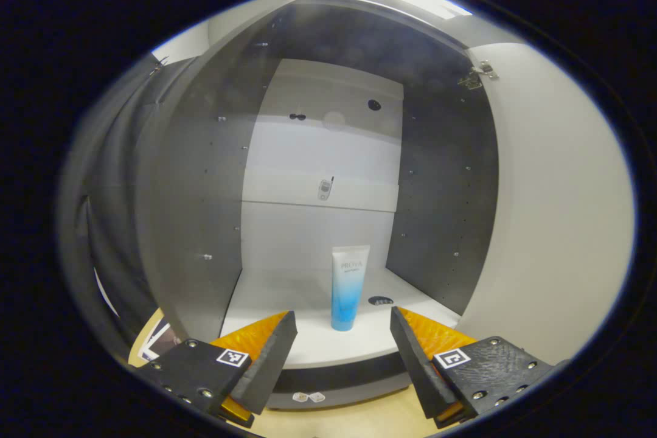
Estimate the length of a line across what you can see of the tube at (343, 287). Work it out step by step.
True size ~ 4.0 cm
Edges: (331, 287), (362, 288)
Size in the image = sqrt((362 - 331)**2 + (288 - 287)**2) = 31 px
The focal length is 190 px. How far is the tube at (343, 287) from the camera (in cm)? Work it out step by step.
Distance from the camera = focal length * true size / size in the image = 190 * 4.0 / 31 = 24.5 cm
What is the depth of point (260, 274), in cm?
39.3
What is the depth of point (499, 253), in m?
0.22
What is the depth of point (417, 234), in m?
0.43
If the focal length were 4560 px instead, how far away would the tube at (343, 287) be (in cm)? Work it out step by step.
Distance from the camera = focal length * true size / size in the image = 4560 * 4.0 / 31 = 588.4 cm
